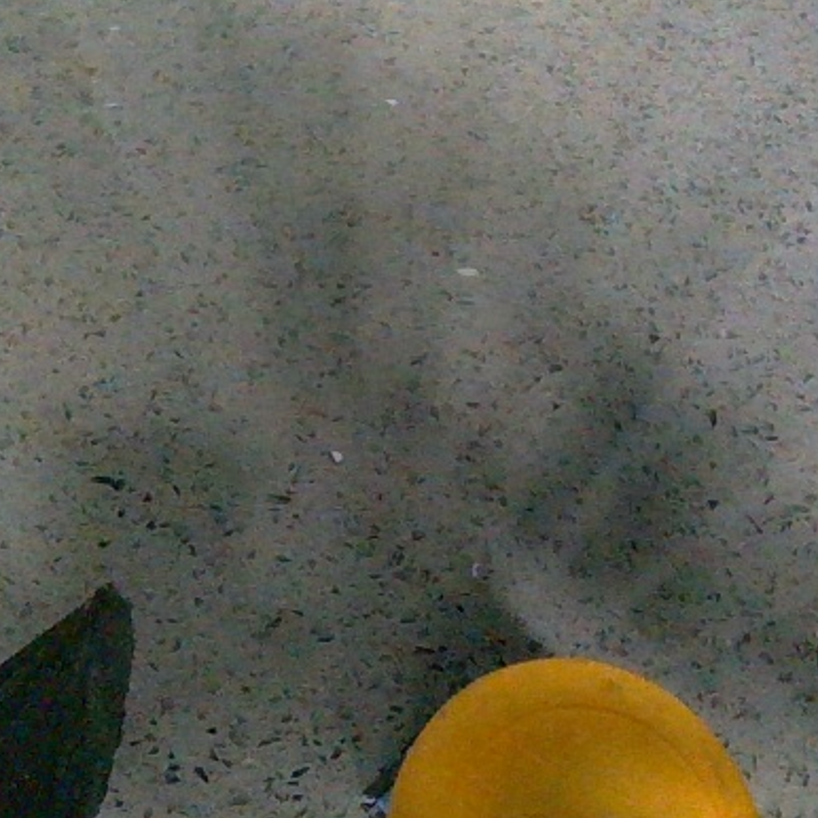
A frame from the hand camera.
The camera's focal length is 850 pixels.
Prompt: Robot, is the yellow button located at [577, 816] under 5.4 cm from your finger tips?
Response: Yes

